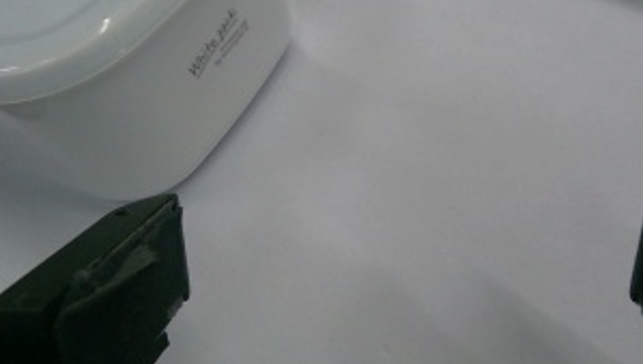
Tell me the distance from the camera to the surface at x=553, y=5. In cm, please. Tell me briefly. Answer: I'd estimate 18.5 cm.
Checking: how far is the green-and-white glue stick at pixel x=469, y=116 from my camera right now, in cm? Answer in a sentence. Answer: I don't see any green-and-white glue stick in this image.
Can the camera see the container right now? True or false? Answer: True
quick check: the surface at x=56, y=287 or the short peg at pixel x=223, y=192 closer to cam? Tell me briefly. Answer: I can't find the short peg in this picture.
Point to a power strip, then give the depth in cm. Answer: There isn't a power strip in this view.
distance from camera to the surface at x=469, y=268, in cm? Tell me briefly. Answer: Approximately 13.0 cm.
